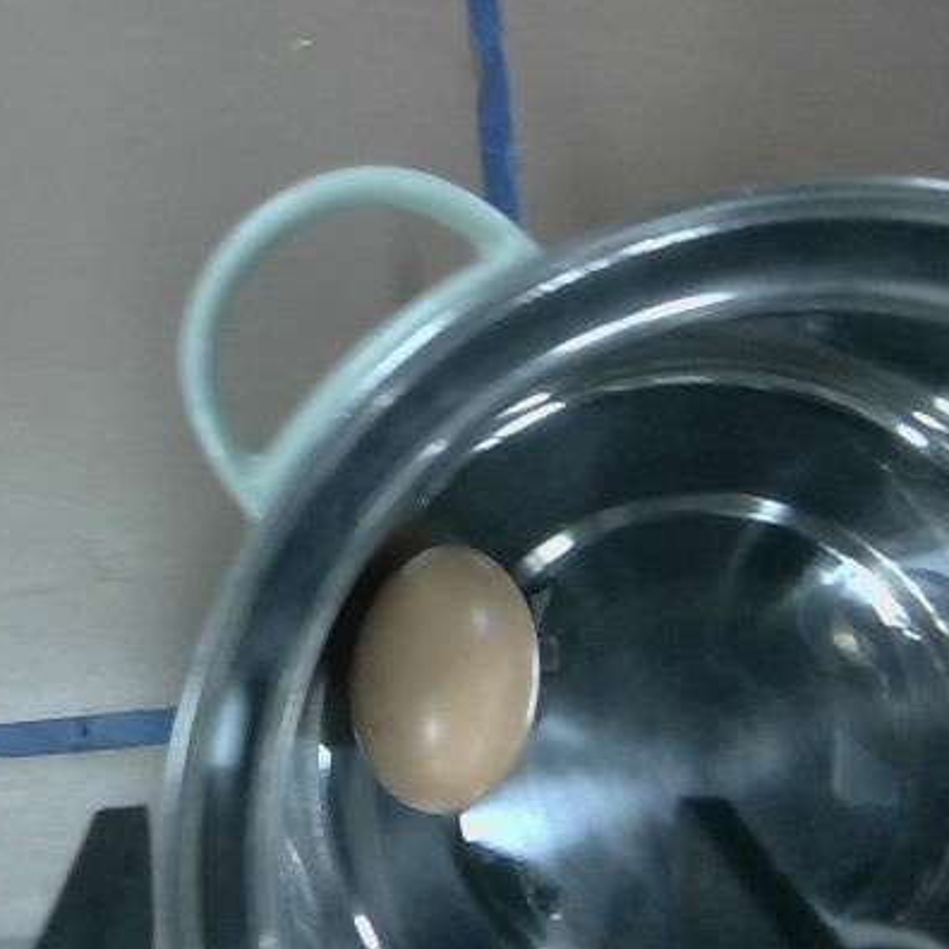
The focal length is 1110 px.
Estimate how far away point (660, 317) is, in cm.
19.7
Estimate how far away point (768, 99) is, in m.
0.317
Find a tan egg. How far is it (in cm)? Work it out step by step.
Position in the image: (446, 655)
Edges: (444, 547), (444, 811)
Span in the image = 811 - 547 = 264 px
True span ≈ 5.9 cm
Distance from the camera = focal length × true span / span in the image = 1110 × 5.9 / 264 = 24.8 cm
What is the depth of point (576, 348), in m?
0.198
